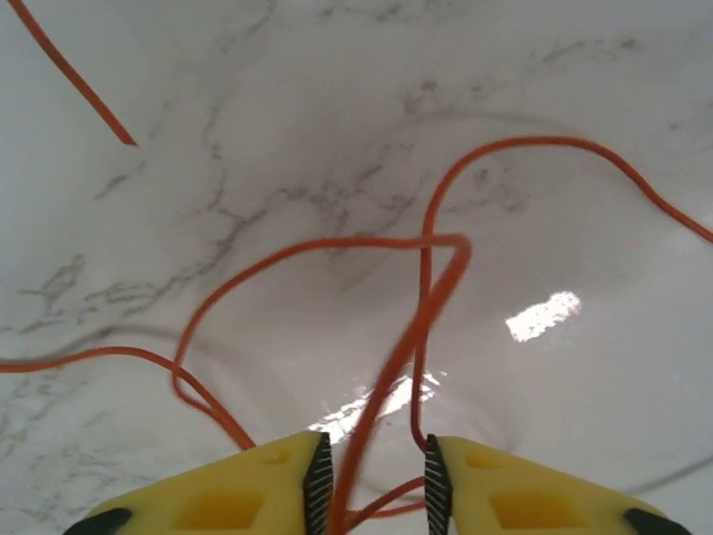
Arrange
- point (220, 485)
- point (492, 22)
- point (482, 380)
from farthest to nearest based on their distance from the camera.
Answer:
point (482, 380) > point (492, 22) > point (220, 485)

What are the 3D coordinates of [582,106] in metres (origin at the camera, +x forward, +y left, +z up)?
(0.105, -0.048, 0.034)

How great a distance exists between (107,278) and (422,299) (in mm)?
72

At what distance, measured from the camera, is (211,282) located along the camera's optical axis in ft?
0.38

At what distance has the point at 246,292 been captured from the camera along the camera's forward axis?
0.385 ft

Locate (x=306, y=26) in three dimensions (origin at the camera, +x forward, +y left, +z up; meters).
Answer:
(0.102, 0.010, 0.049)

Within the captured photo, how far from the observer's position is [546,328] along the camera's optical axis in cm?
11.8

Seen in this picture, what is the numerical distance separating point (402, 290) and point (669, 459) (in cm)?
8.3

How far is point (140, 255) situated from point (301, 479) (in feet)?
0.22

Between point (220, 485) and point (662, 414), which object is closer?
point (220, 485)

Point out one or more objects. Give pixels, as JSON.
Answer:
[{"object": "orange cable", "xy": [414, 327]}]

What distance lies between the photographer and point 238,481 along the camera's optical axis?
73 millimetres

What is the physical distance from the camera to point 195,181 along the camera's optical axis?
11.1cm

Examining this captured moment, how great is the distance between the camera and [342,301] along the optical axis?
117 millimetres

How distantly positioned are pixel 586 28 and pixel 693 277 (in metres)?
0.06

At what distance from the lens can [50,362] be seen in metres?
0.12

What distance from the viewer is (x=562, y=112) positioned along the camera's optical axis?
0.345ft
